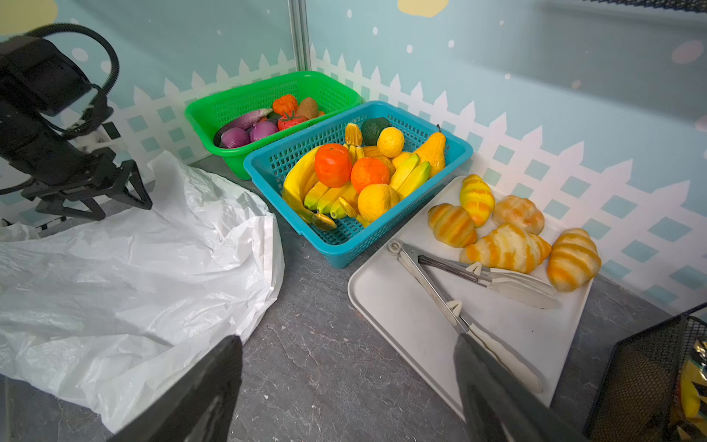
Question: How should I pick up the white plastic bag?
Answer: Pinch a raised fold of the plastic firmly and lift slowly so it doesn't slip or snag.

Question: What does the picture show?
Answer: A robot's view of a dark grey countertop with a white plastic bag, green and blue baskets of produce, and a white tray holding bread and tongs, in front of a picket-fence wall design.

Question: For this image, is point [388, 265] less than 60 centimetres away from the camera? True or false?
Answer: True.

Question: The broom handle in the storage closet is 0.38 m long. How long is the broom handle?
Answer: The broom handle is 0.38 m long.

Question: What distance is the white tray seen at [401, 317] from the camera at, in cm? Just the number.
Answer: 35.6

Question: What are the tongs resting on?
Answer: The white tray

Question: What is the depth value of point [106, 380], in cm? Just the number.
Answer: 28.4

Question: What is the distance between the camera and point [179, 311], in cm? Just the number.
Answer: 35.2

